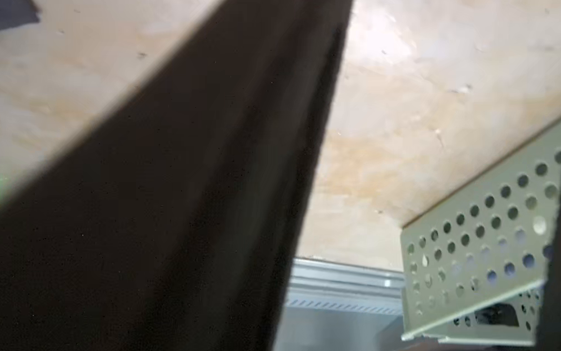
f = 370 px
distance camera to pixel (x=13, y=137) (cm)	27.8
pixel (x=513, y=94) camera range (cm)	22.5
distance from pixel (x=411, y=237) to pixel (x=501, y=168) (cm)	11.9
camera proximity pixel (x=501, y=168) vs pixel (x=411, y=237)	pixel (x=501, y=168)
